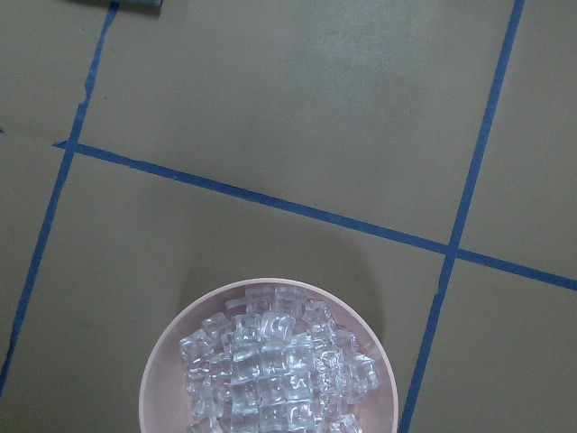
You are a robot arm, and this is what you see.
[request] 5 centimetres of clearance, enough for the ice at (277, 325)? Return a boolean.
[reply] True
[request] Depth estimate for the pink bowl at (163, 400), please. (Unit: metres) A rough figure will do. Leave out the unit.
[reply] 0.35
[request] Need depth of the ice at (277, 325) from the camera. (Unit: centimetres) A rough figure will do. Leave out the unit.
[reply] 36
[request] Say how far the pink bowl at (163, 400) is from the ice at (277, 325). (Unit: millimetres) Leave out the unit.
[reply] 116
